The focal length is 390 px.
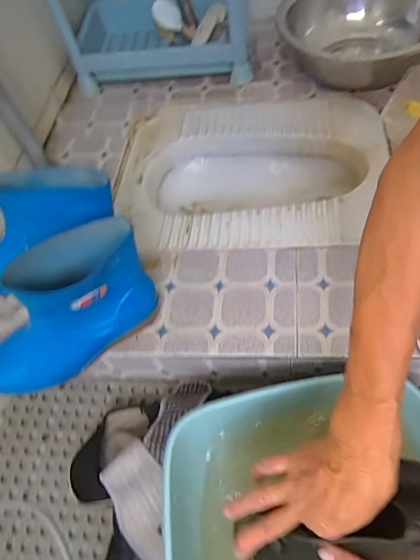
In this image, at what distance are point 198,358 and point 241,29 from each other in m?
0.910

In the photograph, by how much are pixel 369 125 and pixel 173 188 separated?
15.81 inches

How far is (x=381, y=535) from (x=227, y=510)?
0.475ft

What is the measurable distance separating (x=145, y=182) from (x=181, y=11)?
0.461 meters

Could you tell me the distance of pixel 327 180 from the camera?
30.87 inches

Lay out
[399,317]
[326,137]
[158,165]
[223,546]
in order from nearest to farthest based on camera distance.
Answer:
[399,317], [223,546], [326,137], [158,165]

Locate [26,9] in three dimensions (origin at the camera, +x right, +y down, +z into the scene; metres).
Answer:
(-0.340, -0.507, 0.842)

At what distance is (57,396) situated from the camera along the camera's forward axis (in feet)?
2.082

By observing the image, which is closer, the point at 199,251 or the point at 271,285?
the point at 271,285

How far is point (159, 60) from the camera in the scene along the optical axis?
2.925 ft

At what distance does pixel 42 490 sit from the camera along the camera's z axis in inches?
21.85

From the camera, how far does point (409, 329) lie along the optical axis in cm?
27.6

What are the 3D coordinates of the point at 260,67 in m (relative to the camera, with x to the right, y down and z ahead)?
(0.115, -0.454, 0.883)

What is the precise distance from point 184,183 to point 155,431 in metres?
0.517

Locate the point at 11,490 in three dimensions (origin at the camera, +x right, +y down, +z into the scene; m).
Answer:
(-0.282, 0.304, 0.565)

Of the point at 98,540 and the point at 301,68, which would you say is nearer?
the point at 98,540

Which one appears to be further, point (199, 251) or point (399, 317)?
point (199, 251)

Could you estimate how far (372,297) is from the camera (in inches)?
11.34

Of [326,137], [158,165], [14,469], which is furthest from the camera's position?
[158,165]

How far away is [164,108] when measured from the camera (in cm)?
89.0

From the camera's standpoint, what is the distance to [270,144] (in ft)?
2.570

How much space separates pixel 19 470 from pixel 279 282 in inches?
18.49

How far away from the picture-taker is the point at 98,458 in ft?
1.777
